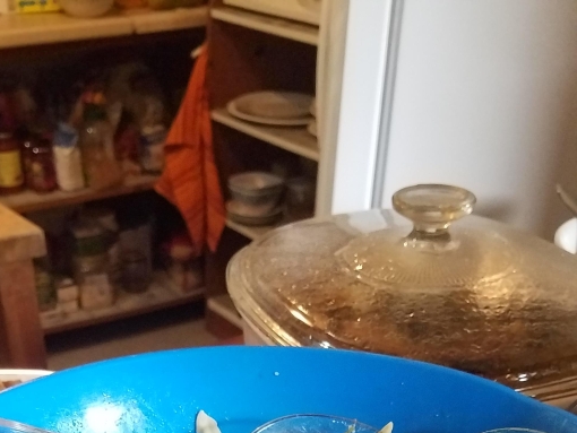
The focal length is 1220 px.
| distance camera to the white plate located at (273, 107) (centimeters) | 340.7 |
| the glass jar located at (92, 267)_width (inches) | 4.2 |
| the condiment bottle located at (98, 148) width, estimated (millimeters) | 90 |
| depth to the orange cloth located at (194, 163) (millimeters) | 3494 |
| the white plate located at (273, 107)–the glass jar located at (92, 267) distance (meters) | 0.739 |
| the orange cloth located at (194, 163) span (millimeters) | 589 |
